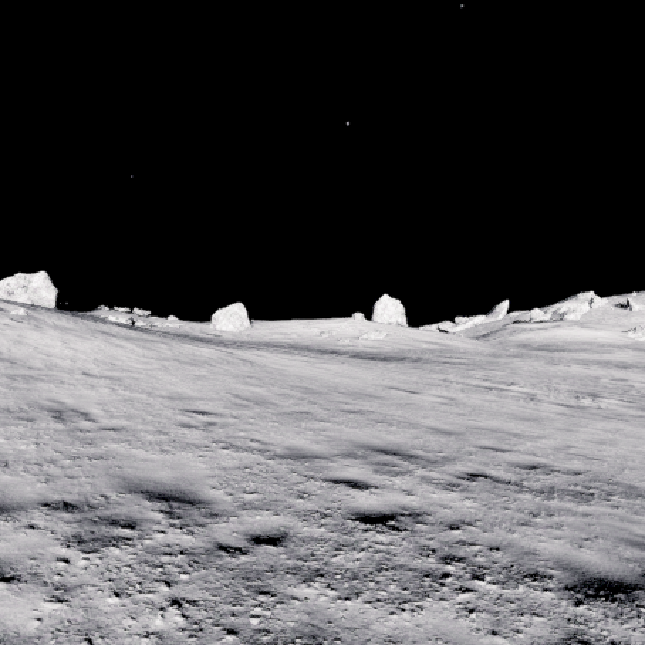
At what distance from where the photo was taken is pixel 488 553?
450 cm

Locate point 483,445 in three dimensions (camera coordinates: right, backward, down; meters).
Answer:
(3.25, -9.15, 2.52)

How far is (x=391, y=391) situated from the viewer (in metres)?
14.9

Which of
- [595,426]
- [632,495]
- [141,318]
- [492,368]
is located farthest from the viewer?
[141,318]

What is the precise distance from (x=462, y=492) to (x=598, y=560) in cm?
191

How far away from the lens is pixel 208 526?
4414 millimetres

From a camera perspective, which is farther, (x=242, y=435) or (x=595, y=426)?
(x=595, y=426)

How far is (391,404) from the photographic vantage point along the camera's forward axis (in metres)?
12.6

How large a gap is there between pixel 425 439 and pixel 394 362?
48.6ft

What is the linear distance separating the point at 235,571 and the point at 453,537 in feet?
7.85

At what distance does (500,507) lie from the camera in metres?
5.83

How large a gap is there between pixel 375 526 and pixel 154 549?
2.27m

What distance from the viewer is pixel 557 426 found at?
12139 mm

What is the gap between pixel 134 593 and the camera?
10.7 feet

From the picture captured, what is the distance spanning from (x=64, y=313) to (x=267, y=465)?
16782 millimetres

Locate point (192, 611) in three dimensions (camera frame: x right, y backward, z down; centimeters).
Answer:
(-91, -314, 204)

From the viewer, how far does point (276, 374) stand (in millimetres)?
15347

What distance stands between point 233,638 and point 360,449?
502 cm

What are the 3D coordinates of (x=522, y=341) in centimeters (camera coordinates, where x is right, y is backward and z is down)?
(3348, -7655, 354)

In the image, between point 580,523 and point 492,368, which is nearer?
point 580,523

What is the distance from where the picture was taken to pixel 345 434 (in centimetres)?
873

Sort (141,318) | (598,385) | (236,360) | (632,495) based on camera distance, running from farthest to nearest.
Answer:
(141,318), (598,385), (236,360), (632,495)

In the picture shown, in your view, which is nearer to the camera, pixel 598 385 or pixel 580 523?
pixel 580 523
